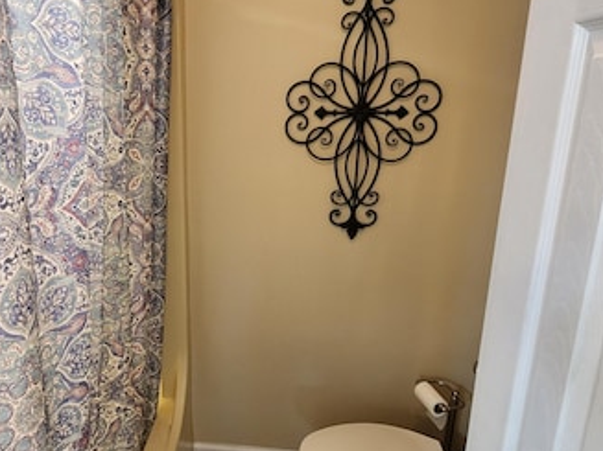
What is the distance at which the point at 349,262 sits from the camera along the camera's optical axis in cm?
187

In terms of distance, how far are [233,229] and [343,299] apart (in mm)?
492

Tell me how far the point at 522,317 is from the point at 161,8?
124cm

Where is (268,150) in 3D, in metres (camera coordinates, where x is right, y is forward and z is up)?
(-0.14, 1.77, 0.27)

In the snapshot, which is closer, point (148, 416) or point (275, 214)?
point (148, 416)

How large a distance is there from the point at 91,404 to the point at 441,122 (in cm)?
140

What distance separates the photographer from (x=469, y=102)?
1.75m

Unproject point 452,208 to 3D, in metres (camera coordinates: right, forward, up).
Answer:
(0.50, 1.83, 0.06)

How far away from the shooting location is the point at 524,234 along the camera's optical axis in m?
0.73

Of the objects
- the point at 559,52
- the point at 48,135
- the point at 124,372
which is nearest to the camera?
the point at 559,52

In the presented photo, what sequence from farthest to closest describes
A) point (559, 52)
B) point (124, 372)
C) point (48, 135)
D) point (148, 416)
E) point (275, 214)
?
1. point (275, 214)
2. point (148, 416)
3. point (124, 372)
4. point (48, 135)
5. point (559, 52)

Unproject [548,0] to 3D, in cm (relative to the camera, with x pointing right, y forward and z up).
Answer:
(30, 70, 29)

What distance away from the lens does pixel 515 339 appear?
0.75m

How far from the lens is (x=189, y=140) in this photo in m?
1.76

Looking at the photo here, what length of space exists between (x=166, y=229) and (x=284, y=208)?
1.48ft

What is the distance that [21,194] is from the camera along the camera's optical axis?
0.61 m

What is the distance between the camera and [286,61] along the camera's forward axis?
5.61 feet

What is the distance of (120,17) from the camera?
1.09 meters

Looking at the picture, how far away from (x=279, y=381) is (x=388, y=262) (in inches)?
25.3

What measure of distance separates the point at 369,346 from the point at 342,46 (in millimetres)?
1101

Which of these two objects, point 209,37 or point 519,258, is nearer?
point 519,258

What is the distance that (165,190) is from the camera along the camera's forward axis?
148cm

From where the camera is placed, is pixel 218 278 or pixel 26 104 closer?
pixel 26 104
